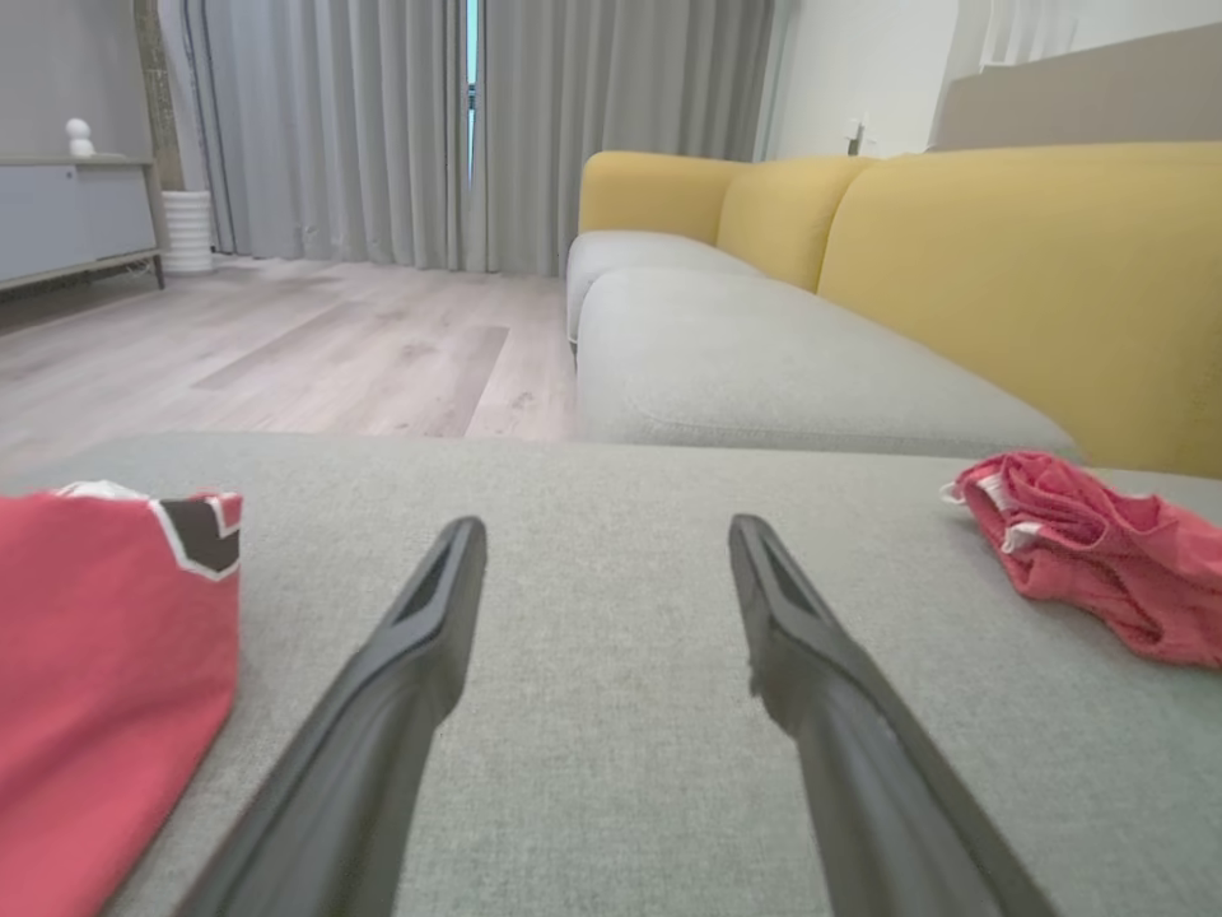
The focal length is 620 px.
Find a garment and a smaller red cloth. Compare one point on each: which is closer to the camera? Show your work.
Garment: at (12, 625), depth ~ 17.0 cm
Smaller red cloth: at (1183, 581), depth ~ 25.9 cm
Depths: 17.0 < 25.9
Closer to the camera: garment
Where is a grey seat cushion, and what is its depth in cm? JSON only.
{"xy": [724, 361], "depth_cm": 77.6}
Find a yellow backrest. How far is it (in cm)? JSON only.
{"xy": [1166, 284], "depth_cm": 66.6}
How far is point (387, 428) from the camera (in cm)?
141.3
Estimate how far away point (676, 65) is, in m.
3.157
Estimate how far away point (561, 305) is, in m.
2.827
